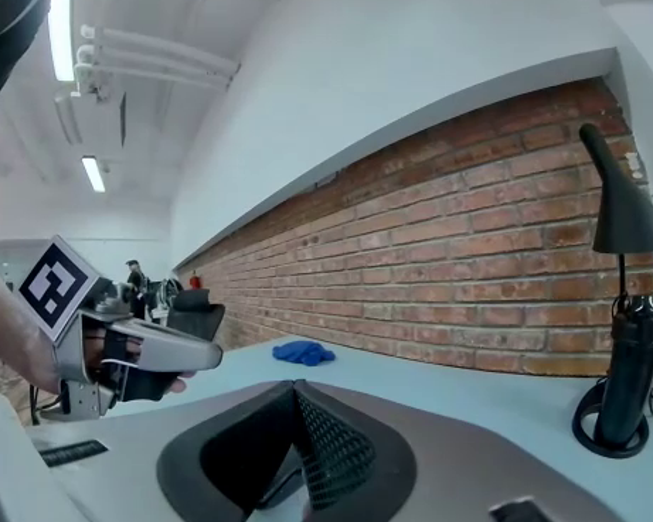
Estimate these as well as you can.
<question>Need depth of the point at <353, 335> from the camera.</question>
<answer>0.771 meters</answer>
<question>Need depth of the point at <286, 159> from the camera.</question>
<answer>0.849 meters</answer>
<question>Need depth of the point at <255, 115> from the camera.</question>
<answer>1.077 meters</answer>
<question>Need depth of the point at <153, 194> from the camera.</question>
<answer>3.239 meters</answer>
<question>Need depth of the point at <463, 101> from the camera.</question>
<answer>0.418 meters</answer>
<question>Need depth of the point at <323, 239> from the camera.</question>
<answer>0.892 meters</answer>
